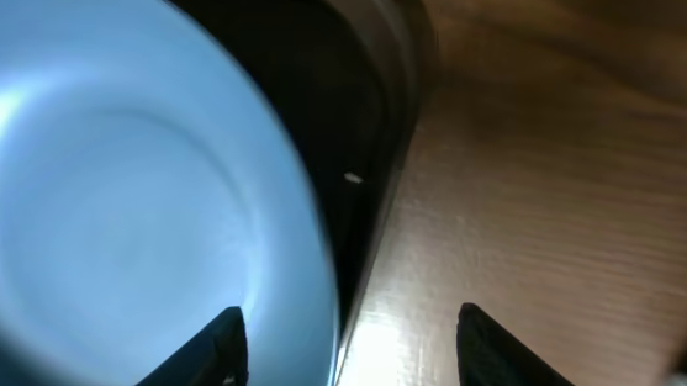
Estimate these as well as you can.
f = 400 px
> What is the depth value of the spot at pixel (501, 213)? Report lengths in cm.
approximately 14.1 centimetres
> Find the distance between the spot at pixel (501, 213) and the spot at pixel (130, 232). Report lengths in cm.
approximately 14.9 centimetres
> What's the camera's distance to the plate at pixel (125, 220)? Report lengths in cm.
approximately 16.9 centimetres
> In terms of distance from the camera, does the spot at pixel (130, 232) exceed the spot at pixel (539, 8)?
yes
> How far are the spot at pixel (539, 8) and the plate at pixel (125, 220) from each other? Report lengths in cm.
approximately 17.6 centimetres
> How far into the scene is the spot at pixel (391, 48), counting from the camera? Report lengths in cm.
approximately 13.8 centimetres
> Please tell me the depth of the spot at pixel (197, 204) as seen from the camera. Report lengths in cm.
approximately 16.2 centimetres
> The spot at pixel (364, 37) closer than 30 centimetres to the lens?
yes
